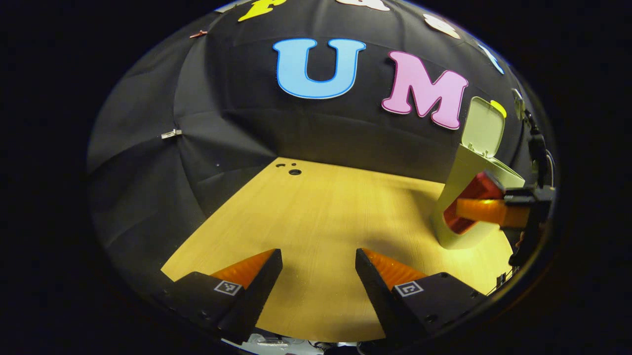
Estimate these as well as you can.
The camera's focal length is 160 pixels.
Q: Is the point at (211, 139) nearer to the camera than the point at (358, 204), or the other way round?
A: point at (358, 204)
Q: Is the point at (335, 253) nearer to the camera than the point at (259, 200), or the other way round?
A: point at (335, 253)
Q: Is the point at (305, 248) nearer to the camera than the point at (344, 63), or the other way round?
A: point at (305, 248)
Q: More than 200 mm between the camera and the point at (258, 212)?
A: yes
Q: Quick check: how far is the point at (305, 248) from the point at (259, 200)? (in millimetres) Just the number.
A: 231
